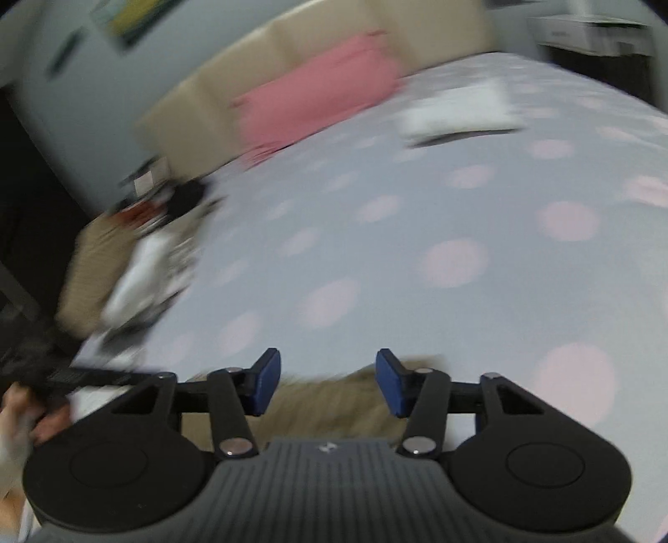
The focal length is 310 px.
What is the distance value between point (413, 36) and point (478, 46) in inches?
11.69

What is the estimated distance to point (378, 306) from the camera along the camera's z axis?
0.32 m

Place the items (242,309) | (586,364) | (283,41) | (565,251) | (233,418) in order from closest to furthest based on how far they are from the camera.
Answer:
1. (233,418)
2. (586,364)
3. (565,251)
4. (242,309)
5. (283,41)

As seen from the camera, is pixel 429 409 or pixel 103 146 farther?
pixel 103 146

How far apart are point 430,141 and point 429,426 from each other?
1.964ft

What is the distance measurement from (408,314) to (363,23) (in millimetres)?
1298

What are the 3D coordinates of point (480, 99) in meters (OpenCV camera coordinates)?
(0.305, -0.379, 0.505)

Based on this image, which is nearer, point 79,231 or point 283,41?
point 283,41

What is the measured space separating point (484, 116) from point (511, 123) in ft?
0.18

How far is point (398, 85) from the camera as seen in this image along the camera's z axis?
0.96m

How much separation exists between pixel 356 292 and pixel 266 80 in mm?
1285

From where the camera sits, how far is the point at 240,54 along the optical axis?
1080 mm

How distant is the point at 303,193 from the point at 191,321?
1.135ft

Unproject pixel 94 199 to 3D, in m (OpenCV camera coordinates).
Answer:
(-1.746, -0.612, 1.723)

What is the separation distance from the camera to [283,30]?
3.264 ft

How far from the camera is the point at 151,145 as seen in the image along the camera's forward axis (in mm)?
1515

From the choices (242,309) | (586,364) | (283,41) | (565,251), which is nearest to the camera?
(586,364)

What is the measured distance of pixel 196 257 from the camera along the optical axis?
699mm

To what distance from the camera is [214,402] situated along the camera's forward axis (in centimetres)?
7.5

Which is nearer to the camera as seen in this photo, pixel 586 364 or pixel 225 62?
pixel 586 364

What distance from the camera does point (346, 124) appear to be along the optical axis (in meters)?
0.92

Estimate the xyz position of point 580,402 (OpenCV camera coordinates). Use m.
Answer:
(0.178, 0.085, 0.157)

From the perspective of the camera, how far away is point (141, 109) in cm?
133.5
